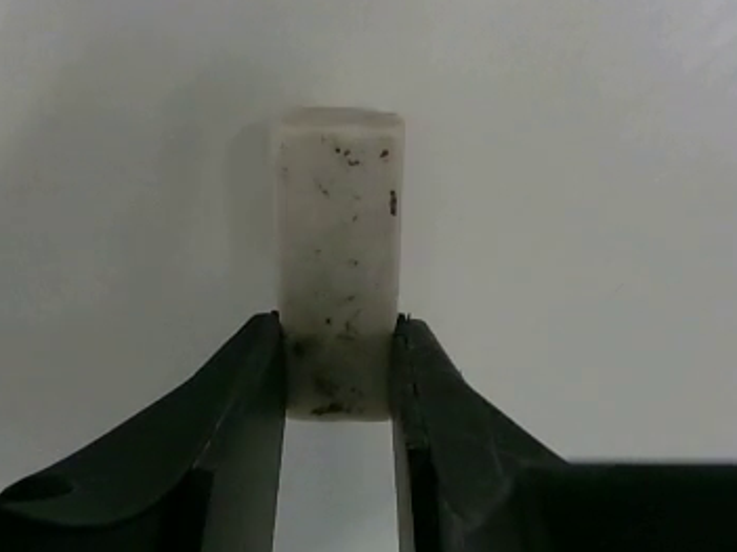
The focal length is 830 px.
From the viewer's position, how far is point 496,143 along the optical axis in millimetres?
153

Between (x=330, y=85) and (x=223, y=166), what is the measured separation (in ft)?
0.084

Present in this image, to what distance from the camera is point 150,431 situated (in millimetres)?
92

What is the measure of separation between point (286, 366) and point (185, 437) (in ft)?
0.170

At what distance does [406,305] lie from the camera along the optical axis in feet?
0.554

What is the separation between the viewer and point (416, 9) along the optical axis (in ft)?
0.461

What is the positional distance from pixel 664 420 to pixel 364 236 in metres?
0.093

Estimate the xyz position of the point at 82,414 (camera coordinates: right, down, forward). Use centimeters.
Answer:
(-6.2, 3.0, 17.9)

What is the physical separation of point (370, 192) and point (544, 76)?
0.139 ft

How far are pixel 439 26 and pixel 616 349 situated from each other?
79mm

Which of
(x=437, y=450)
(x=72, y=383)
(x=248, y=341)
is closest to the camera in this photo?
(x=437, y=450)

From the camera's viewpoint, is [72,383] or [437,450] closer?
[437,450]

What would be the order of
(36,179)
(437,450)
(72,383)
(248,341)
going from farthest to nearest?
1. (72,383)
2. (36,179)
3. (248,341)
4. (437,450)

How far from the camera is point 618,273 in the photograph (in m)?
0.167

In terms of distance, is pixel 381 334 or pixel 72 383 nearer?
pixel 381 334

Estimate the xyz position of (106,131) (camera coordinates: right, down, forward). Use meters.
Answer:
(-0.048, -0.027, 0.149)

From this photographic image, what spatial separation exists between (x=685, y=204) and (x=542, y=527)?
5.34 inches

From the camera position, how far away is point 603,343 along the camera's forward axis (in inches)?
6.87

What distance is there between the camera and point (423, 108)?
0.489ft

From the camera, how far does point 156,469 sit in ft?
0.265

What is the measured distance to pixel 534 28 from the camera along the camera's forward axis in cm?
14.2

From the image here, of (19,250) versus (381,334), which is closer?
(381,334)

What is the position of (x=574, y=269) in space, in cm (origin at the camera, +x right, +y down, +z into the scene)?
(4.1, -0.1, 16.6)
